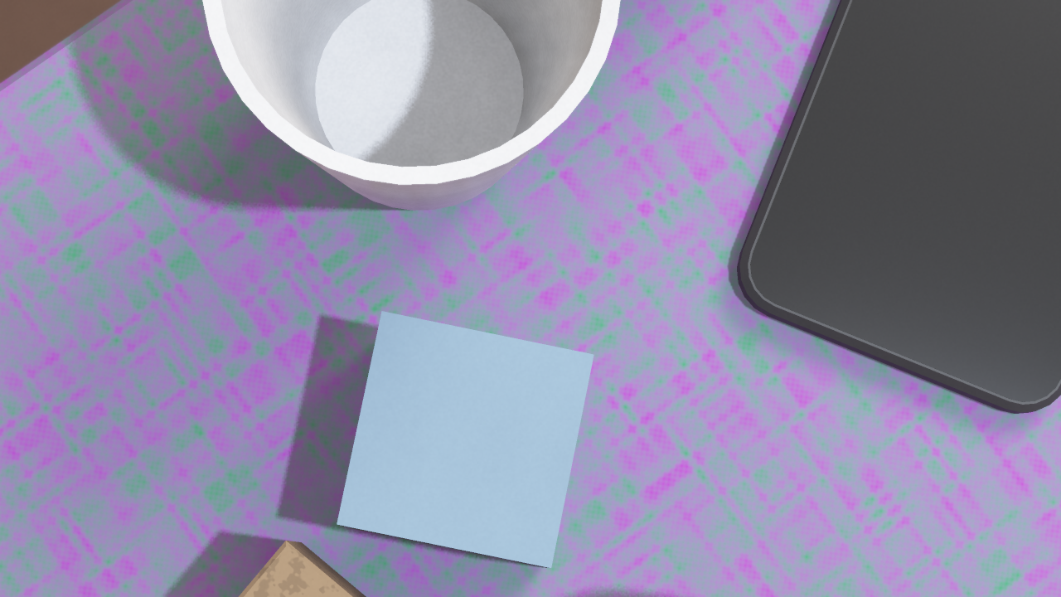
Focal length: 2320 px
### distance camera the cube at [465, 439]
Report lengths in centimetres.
About 44.0cm

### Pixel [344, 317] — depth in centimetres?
About 48.4cm

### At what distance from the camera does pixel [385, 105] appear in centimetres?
About 48.5cm

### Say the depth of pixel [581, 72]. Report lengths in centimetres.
About 39.1cm

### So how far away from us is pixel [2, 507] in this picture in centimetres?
About 47.7cm

